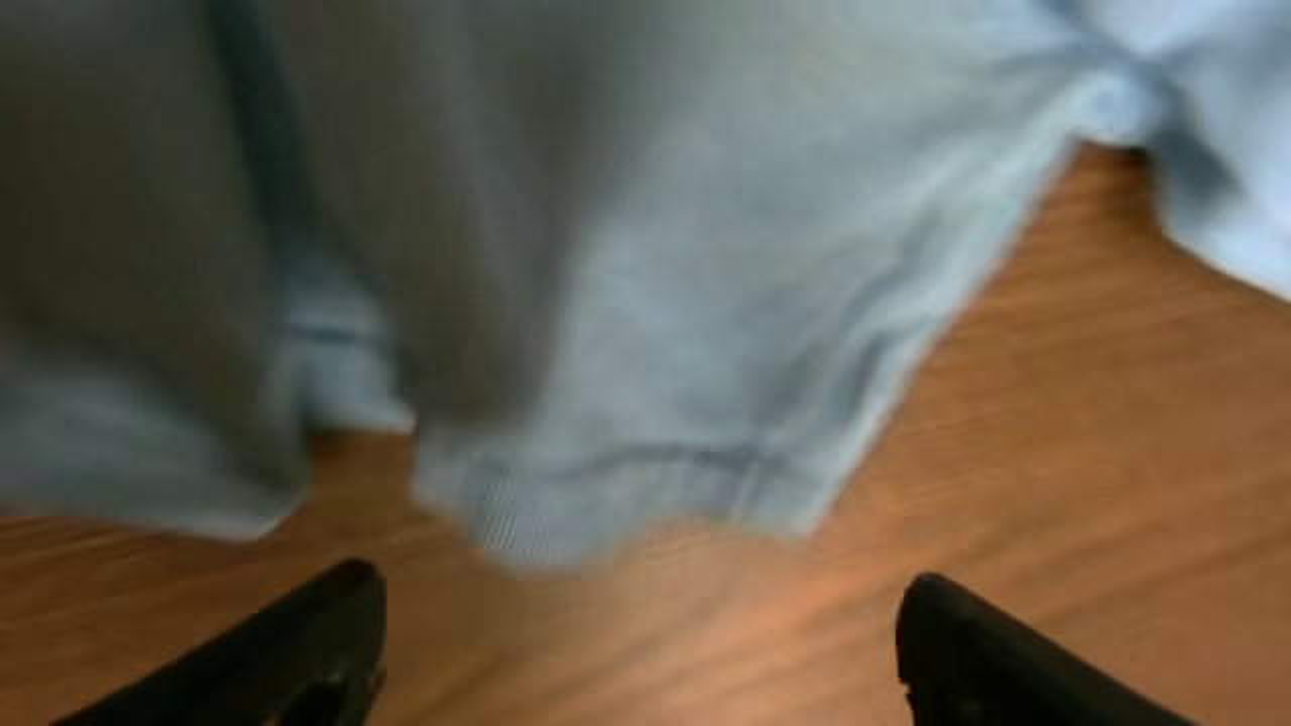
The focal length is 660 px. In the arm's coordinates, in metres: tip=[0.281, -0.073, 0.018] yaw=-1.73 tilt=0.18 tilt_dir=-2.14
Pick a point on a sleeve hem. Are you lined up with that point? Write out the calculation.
Sleeve hem: at (604, 485)
Going straight down, the gripper lands at: (616, 467)
Gap right in the image ≈ -0.002 m
Gap up in the image ≈ -0.003 m
Image right, in the arm's axes = (cos(yaw), sin(yaw)) = (cos(-1.73), sin(-1.73)) = (-0.159, -0.987)
Image up, in the arm's axes = (-sin(yaw), cos(yaw)) = (0.987, -0.159)
Move = gap right · image right + gap up · image up = -0.002 · (-0.159, -0.987) + (-0.003) · (0.987, -0.159) = (-0.003, 0.002) m
Target = tip + move = (0.281, -0.073) + (-0.003, 0.002) = (0.278, -0.071) m
Length of the move = √((-0.003)² + 0.002²) = 0.004 m
Lined up (within 0.02 m)? 0.004 < 0.02, so yes
